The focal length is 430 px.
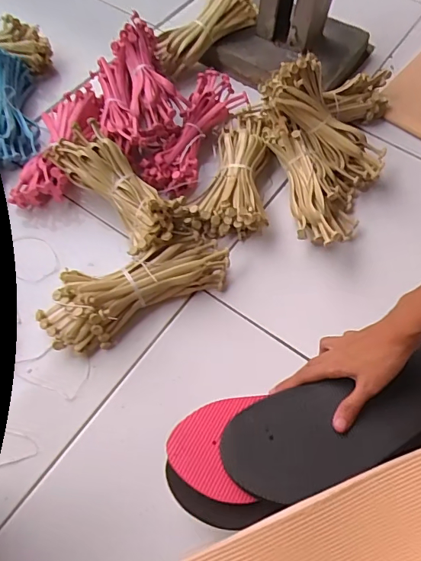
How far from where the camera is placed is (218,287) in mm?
578

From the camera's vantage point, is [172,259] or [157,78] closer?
[172,259]

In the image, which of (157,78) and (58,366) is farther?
(157,78)

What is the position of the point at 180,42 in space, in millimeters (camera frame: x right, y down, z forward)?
(-49, -389, 708)

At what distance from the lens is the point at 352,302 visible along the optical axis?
0.625 metres

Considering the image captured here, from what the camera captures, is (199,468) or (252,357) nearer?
(199,468)

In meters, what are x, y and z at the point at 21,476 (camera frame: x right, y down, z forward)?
(-0.206, 0.214, 0.474)

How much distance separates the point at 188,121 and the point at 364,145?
259 millimetres

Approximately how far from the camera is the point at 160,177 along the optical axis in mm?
614

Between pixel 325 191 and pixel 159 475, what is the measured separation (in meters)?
0.423

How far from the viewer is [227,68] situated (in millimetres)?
746

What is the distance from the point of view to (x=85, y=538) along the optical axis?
1.492ft

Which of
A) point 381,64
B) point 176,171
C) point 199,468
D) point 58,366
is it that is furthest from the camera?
point 381,64

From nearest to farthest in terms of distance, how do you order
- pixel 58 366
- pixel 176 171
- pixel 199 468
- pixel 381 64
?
pixel 199 468, pixel 58 366, pixel 176 171, pixel 381 64

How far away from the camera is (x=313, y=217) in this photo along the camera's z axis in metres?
0.572

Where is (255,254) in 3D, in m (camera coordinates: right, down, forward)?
(0.062, -0.036, 0.600)

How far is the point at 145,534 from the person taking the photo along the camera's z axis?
0.465 meters

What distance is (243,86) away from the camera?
0.745 m

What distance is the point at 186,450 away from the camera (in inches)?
16.72

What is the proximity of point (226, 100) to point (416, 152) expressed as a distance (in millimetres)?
310

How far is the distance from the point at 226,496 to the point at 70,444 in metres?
0.193

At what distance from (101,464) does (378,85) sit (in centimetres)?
68.6

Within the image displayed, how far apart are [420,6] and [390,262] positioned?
0.626 metres
